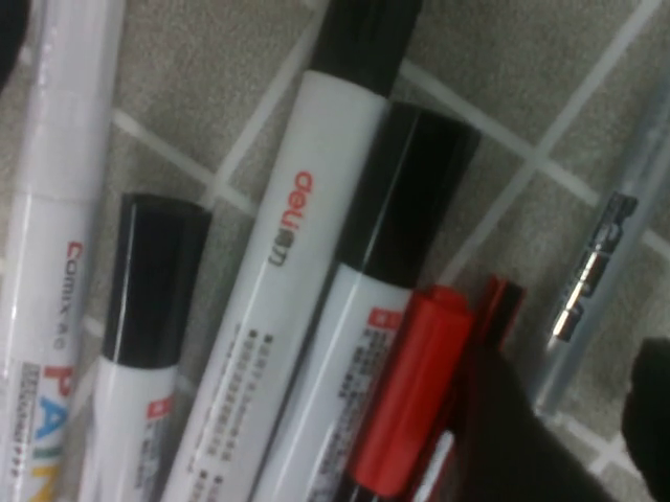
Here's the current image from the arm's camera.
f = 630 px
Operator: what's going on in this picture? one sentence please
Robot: several markers and pens are lying on a grey surface with pale crossing lines, with dark blurry shapes at the edges.
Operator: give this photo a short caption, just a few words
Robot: assorted markers on a grey surface
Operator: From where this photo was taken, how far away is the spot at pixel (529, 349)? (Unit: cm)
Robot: The depth is 12.3 cm.
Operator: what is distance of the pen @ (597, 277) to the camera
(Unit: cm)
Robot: 11.7 cm from the camera.
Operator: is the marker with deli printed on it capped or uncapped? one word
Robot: capped
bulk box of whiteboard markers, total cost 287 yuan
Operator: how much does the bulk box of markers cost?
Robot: it costs 287 yuan.
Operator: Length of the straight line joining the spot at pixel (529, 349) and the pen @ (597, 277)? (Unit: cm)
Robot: Roughly 1.9 cm.
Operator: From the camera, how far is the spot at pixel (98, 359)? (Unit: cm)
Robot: Roughly 13.2 cm.
